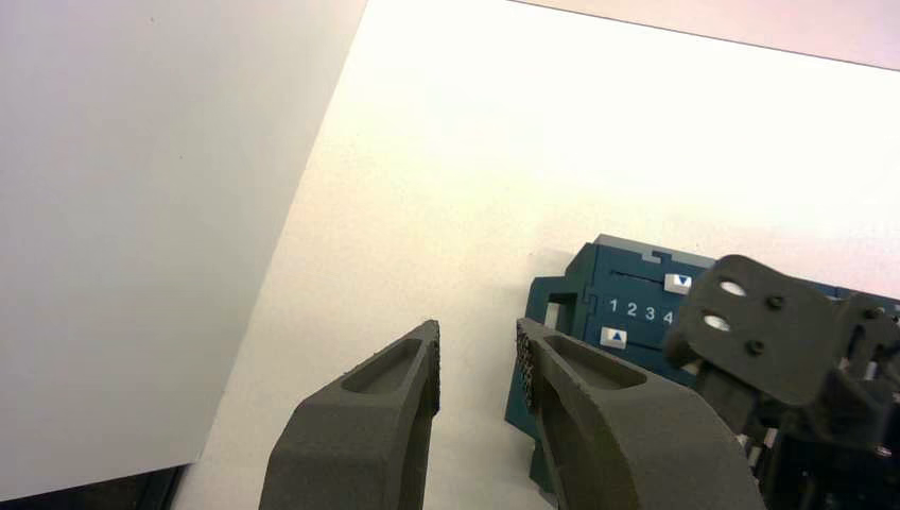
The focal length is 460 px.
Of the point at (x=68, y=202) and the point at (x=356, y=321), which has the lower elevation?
The point at (x=356, y=321)

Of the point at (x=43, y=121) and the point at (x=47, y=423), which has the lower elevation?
The point at (x=47, y=423)

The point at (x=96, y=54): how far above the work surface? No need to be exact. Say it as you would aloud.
Eleven inches

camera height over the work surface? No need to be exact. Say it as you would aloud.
Eighteen inches

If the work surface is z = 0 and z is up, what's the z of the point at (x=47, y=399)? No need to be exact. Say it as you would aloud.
Eight inches

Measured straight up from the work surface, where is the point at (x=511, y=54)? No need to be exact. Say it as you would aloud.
Zero inches

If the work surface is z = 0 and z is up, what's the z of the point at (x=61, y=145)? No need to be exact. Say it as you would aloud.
Ten inches

